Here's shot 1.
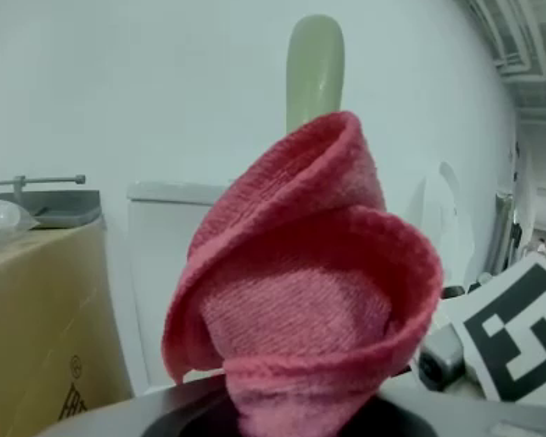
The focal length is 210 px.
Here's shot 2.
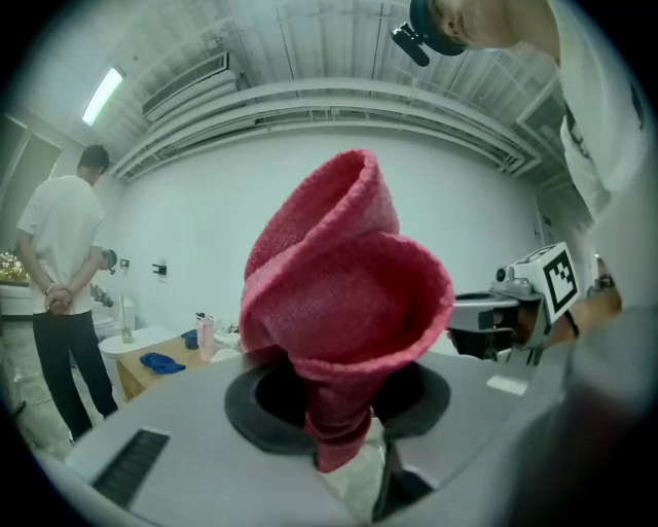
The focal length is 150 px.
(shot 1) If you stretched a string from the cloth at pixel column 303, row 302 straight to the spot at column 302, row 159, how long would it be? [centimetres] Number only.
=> 4.9
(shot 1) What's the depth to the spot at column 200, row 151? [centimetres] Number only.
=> 47.3
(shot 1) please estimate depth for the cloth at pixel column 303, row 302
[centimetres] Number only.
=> 6.4
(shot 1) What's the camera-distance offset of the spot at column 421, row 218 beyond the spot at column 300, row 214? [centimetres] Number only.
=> 71.1
